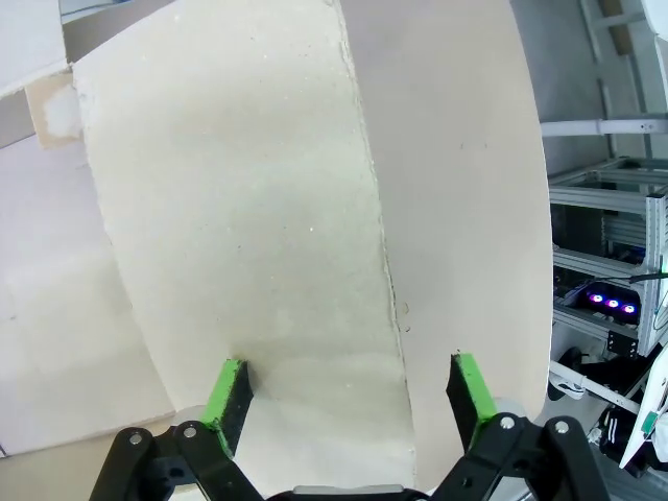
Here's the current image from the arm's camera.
The surface at (71, 356) and the surface at (148, 475): distance (inches)? Use a full sentence. The straight-line distance between the surface at (71, 356) and the surface at (148, 475) is 8.4 inches.
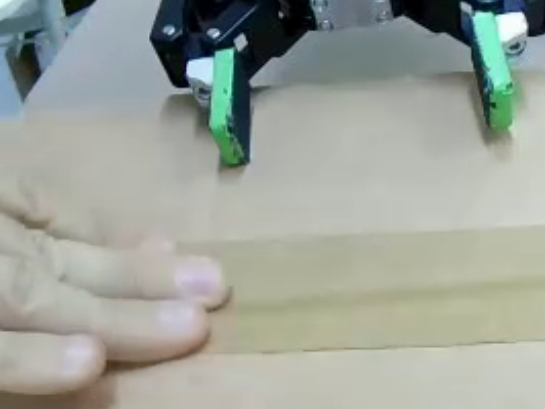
The surface at (212, 97) and the surface at (136, 144): distance (inches)? Use a full sentence. The straight-line distance between the surface at (212, 97) and the surface at (136, 144) is 1.7 inches.
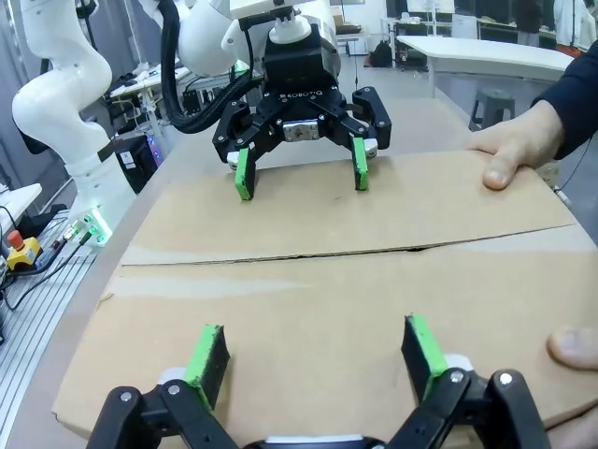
The surface at (522, 21) and the surface at (151, 410): distance (inches)? Use a full sentence. The straight-line distance between the surface at (522, 21) and the surface at (151, 410) is 203.2 inches.
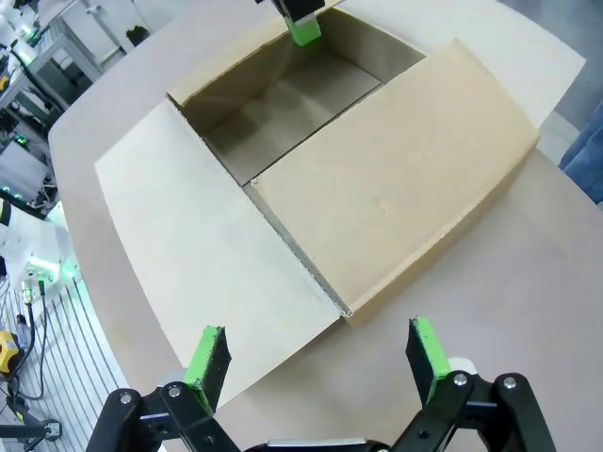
The surface at (497, 202) and the surface at (438, 165): distance (inches)? Use a full sentence. The straight-line distance between the surface at (497, 202) and the surface at (438, 165) is 5.9 inches.
